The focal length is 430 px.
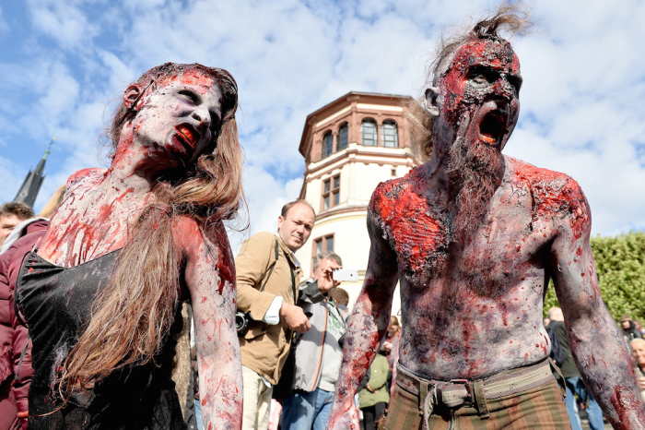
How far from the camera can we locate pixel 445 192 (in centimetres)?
186

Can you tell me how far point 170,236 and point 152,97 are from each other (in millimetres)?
587

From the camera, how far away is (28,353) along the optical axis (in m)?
2.03

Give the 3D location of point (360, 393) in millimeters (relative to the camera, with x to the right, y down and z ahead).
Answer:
(494, 2302, 5531)

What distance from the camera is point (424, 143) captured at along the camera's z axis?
2.49 metres

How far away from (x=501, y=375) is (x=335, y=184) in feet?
81.7

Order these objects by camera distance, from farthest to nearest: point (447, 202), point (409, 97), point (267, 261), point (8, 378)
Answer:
point (267, 261), point (409, 97), point (8, 378), point (447, 202)

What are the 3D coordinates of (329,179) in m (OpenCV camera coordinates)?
(0.43, -2.22, 26.77)

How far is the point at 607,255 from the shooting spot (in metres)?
14.4

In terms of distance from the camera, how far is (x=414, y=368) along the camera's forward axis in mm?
1767

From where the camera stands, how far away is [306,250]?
2619 cm

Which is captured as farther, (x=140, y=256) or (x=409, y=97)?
(x=409, y=97)

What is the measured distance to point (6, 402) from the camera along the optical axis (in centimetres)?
216

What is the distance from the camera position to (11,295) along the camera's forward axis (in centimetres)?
219

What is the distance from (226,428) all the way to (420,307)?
0.91 m

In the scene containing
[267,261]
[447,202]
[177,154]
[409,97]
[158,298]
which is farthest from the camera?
[267,261]

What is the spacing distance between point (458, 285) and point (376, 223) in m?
0.49

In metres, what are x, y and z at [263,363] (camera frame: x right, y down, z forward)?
(-0.43, 1.07, 3.11)

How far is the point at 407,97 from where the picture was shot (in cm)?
274

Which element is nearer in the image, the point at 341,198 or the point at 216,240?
the point at 216,240

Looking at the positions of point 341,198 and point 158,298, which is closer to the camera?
point 158,298

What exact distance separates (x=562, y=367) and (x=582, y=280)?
4.87 metres

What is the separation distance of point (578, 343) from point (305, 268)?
2586cm
